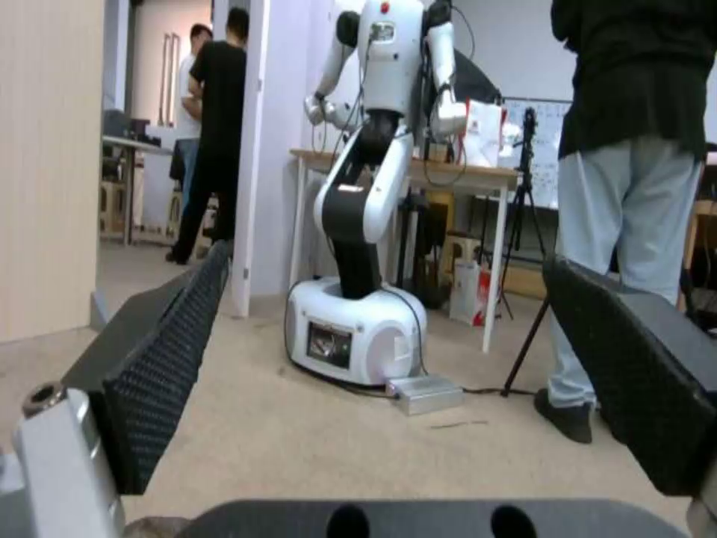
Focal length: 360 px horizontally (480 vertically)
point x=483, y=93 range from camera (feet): 7.9
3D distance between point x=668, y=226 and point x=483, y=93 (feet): 5.0
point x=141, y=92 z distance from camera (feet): 15.5
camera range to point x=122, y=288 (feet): 6.6
